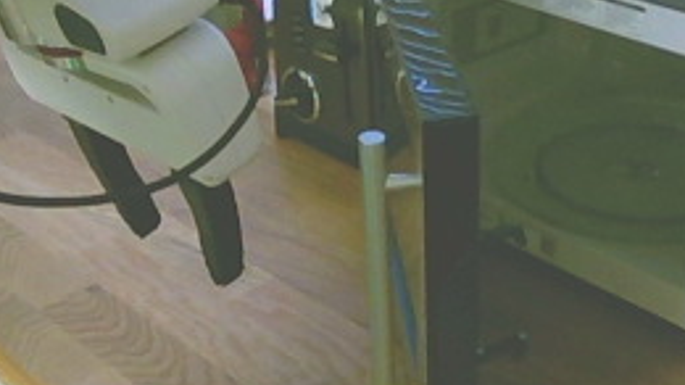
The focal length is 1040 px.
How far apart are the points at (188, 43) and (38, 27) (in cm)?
7.4
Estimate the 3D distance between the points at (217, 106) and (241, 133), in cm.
2.0
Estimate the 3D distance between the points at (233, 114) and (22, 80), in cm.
18.7
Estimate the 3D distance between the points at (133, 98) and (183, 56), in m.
0.05
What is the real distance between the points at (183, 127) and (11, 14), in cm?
10.2
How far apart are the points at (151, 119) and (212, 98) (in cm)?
4.4
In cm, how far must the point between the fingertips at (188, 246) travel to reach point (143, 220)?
4.0
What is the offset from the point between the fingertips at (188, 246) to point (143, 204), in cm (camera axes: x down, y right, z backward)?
-2.6, -3.2, -1.3
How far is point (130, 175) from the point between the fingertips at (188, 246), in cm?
5.7
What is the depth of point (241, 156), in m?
0.53
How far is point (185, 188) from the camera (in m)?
0.57
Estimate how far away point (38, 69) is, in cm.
59.7
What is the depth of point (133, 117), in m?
0.54
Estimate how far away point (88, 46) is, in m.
0.49
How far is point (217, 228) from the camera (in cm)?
58.9
